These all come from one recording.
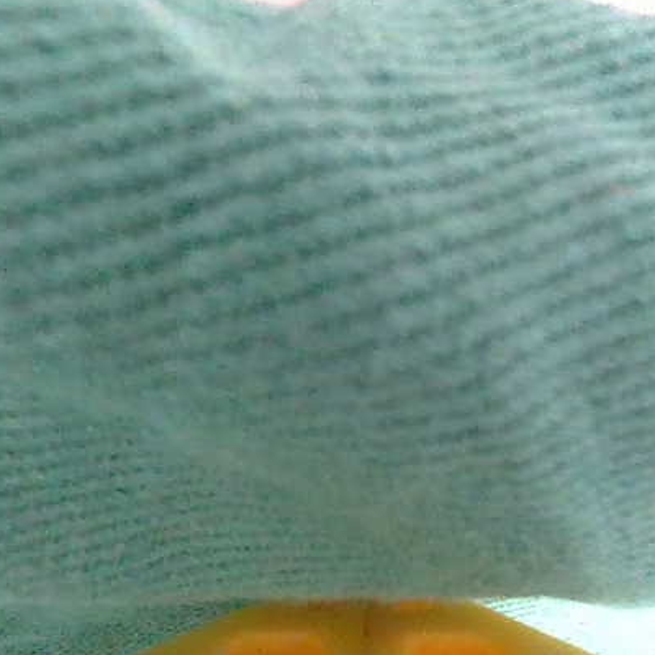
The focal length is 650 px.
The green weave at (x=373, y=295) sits 2.3 in from the gripper's fingertips.
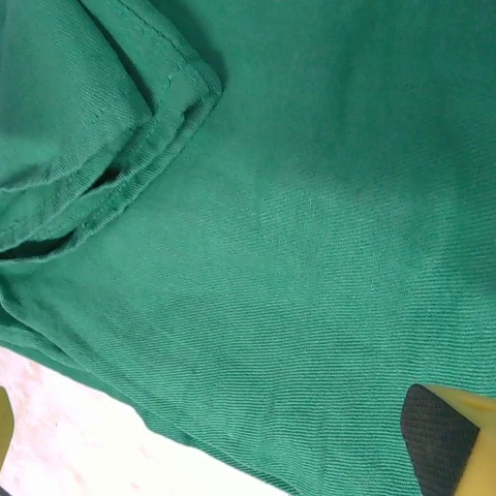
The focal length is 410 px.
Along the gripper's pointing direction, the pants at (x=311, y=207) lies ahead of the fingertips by 3.0 in.
